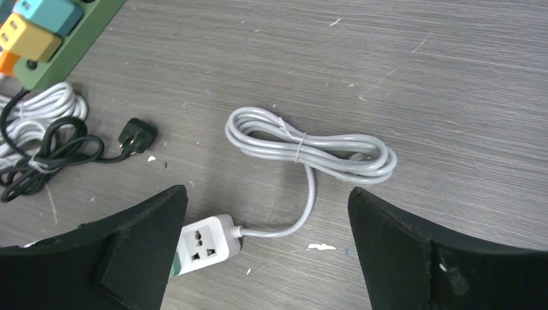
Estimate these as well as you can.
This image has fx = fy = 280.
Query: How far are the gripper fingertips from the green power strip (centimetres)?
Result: 38.3 cm
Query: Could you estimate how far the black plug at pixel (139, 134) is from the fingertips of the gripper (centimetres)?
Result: 23.7 cm
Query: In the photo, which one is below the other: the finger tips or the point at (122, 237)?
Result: The point at (122, 237)
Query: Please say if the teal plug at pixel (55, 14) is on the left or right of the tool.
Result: Left
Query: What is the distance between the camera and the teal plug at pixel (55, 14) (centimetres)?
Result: 31.6 cm
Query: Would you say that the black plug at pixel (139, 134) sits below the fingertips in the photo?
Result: No
